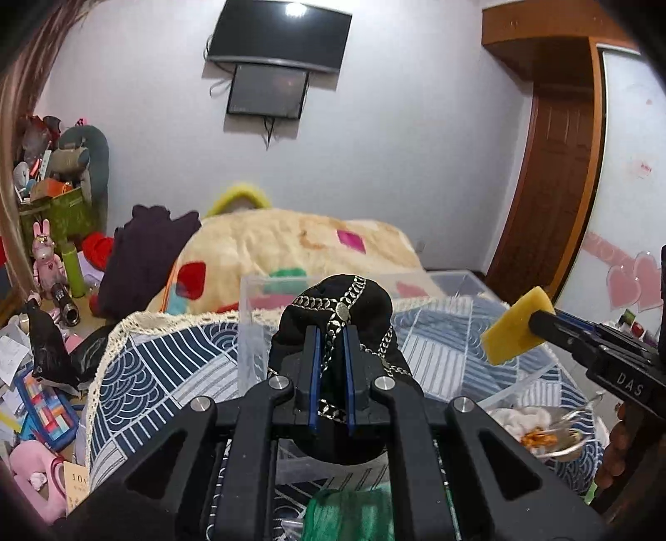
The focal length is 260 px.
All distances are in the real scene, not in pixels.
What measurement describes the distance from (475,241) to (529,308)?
221.5 cm

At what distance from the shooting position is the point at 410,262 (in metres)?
0.791

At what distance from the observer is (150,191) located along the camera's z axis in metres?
1.162

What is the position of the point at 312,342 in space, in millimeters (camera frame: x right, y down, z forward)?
(-9, 30, 101)

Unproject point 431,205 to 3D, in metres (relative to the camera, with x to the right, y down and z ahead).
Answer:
(0.708, -0.462, 1.730)

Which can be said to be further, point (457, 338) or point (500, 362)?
point (457, 338)

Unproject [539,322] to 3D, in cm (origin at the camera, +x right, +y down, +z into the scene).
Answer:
(14.3, 3.7, 13.2)

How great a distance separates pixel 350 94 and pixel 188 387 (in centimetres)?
153.4

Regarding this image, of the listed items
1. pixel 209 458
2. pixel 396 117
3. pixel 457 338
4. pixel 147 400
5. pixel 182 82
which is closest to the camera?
pixel 209 458

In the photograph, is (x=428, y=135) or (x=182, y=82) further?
(x=428, y=135)

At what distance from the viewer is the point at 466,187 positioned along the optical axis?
5.675 ft

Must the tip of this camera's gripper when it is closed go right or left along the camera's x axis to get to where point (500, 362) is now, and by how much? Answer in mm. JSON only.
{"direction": "right", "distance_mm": 134}

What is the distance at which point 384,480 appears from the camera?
0.449 feet

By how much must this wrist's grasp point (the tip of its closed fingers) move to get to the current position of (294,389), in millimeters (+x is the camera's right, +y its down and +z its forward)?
(-12, 4, -55)

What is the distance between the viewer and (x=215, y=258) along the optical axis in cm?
54.1

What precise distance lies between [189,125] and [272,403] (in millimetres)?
1502

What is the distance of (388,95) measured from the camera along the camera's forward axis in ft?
4.156

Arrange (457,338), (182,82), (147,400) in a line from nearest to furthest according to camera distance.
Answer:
(147,400), (457,338), (182,82)

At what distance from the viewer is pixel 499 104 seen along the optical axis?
1426 mm

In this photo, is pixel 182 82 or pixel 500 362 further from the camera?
pixel 182 82

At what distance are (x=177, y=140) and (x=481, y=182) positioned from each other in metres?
2.170

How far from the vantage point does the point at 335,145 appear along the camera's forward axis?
4.458 ft

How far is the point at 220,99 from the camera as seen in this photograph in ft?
3.447

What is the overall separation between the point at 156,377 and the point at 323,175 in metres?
1.414

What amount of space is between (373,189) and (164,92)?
1426mm

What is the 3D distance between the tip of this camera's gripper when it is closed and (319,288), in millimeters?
26

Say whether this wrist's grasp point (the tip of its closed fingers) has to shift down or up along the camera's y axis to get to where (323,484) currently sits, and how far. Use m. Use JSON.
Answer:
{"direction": "down", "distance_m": 0.116}
